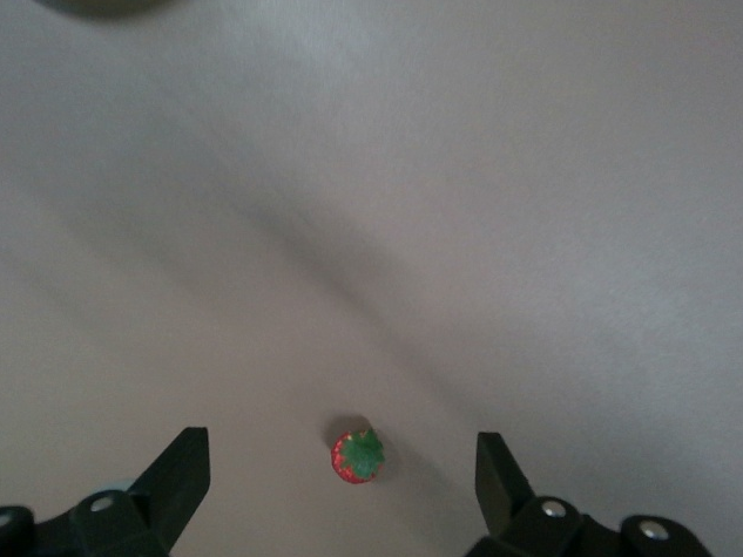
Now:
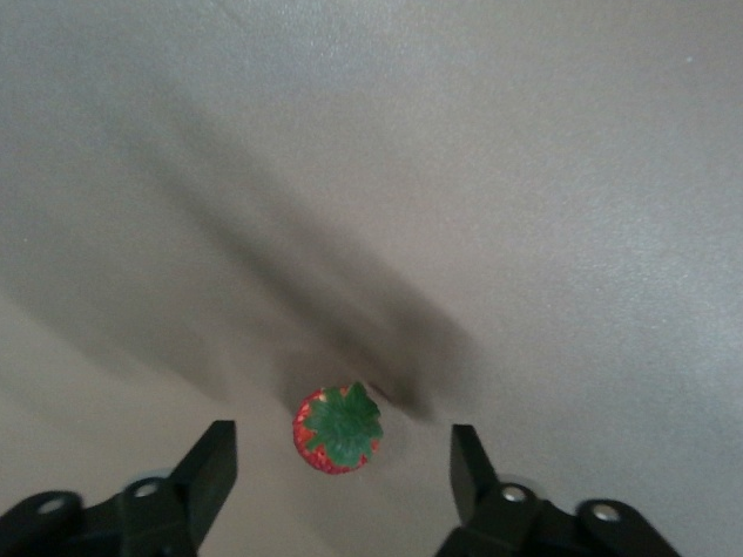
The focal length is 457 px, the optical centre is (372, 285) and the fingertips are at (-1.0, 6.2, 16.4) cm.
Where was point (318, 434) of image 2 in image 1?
[347, 458]
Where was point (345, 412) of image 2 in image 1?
[363, 446]
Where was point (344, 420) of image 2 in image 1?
[362, 451]
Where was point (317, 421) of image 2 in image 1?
[347, 451]
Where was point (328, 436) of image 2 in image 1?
[353, 460]
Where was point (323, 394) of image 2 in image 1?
[350, 435]
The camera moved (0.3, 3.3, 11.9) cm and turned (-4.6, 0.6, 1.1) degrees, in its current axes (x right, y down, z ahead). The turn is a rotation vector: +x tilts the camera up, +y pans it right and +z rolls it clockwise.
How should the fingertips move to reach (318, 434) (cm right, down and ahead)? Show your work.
Same point in image 1: (347, 458)
Lens distortion: small
Corrected for the turn = (347, 458) rotated by (4.6, -0.6, -1.1) degrees = (346, 418)
Parallax in x = 346 - 318 = 28 px
Pixels from centre = 346 - 372 = -26 px
Depth = (focal length * move right - pixels from centre * move ahead) / parallax = (457 * 0.3 - (-26) * 11.9) / 28 = (137.1 - (-309.4)) / 28 = 446.5 / 28 = 15.9 cm
Right of the camera = (x - centre x) * depth / focal length = (318 - 372) * 15.9 / 457 = -1.9 cm
Down from the camera = (y - centre y) * depth / focal length = (434 - 285) * 15.9 / 457 = 5.2 cm
Offset = (right, down, depth) - fingertips = (-1.9, 5.2, 15.9) - (-1.0, 6.2, 16.4) = (-0.9, -1.0, -0.5) cm
If I closed now, would that point be between the fingertips? maybe
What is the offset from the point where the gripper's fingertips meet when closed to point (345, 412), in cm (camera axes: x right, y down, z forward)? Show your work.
Same point in image 1: (363, 446)
Lens distortion: small
Corrected for the turn = (363, 446) rotated by (4.6, -0.6, -1.1) degrees = (361, 406)
Parallax in x = 361 - 345 = 16 px
Pixels from centre = 361 - 372 = -11 px
Depth = (focal length * move right - pixels from centre * move ahead) / parallax = (457 * 0.3 - (-11) * 11.9) / 16 = (137.1 - (-130.9)) / 16 = 268 / 16 = 16.8 cm
Right of the camera = (x - centre x) * depth / focal length = (345 - 372) * 16.8 / 457 = -1.0 cm
Down from the camera = (y - centre y) * depth / focal length = (412 - 285) * 16.8 / 457 = 4.7 cm
Offset = (right, down, depth) - fingertips = (-1.0, 4.7, 16.8) - (-1.0, 6.2, 16.4) = (0.0, -1.5, 0.4) cm
If I closed now, would that point be between the fingertips? maybe
